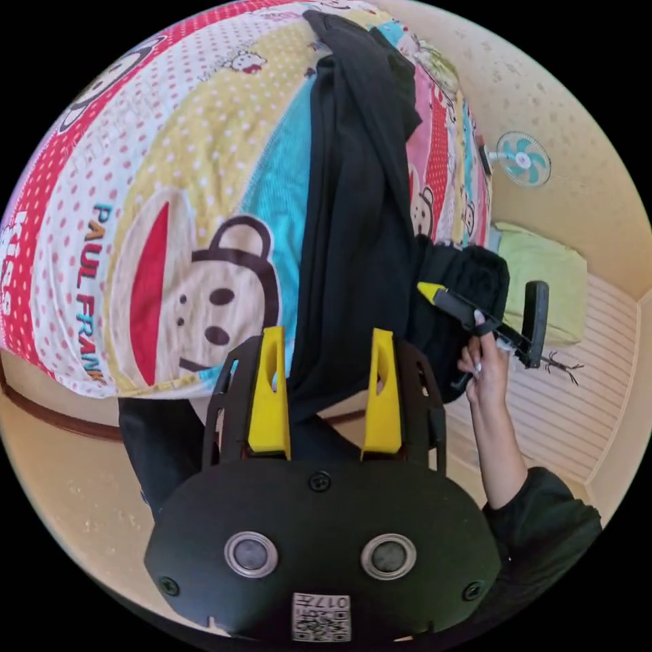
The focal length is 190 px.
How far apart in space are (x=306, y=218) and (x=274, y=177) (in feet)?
0.191

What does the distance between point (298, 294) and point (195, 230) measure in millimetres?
125

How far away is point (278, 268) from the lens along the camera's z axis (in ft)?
0.628

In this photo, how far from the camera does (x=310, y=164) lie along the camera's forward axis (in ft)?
0.562

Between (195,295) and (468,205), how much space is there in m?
0.871

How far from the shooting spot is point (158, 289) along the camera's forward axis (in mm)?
124

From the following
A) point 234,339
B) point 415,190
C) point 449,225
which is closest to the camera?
point 234,339

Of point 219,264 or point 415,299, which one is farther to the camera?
point 415,299

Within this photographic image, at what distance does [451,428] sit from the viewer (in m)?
1.801

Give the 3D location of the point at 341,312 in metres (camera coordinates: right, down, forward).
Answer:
(0.017, -0.025, 0.238)

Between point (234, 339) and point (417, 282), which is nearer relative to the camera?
point (234, 339)

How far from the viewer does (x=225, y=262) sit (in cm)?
15.8

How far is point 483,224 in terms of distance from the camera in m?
0.684

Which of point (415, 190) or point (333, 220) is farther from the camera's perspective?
point (415, 190)

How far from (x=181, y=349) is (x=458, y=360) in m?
0.396

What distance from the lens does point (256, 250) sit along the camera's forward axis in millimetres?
173

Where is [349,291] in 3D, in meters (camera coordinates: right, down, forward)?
(0.028, -0.052, 0.242)

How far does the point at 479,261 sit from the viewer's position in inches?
10.70

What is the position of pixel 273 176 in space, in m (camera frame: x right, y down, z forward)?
(-0.057, -0.160, 0.155)

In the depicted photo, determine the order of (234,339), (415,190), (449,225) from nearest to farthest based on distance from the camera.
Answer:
(234,339) < (415,190) < (449,225)

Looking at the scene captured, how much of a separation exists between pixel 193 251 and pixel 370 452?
7.57 inches

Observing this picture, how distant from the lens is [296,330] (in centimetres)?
21.4

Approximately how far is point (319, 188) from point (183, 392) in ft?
0.868
